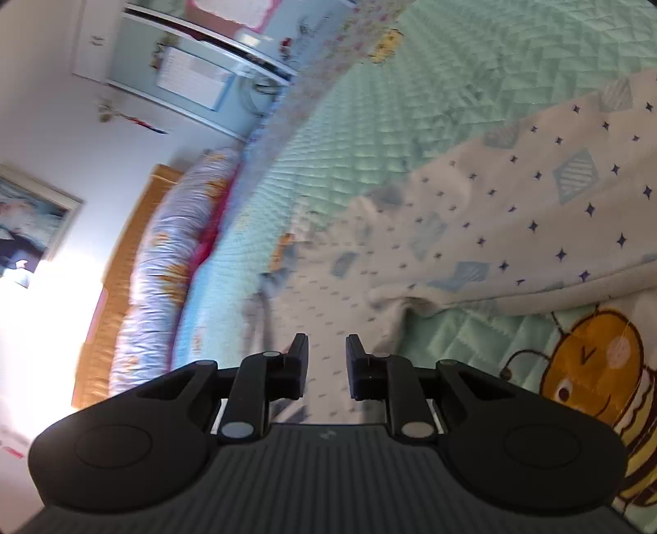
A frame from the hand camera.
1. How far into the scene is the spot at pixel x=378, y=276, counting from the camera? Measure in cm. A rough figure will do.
22
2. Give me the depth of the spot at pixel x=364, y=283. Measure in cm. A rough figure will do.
23
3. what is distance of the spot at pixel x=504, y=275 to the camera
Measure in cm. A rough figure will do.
13
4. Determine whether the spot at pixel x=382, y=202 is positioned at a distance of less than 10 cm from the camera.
No.
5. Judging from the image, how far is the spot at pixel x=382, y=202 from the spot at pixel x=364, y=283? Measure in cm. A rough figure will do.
7
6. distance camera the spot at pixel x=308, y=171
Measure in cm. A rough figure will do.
48
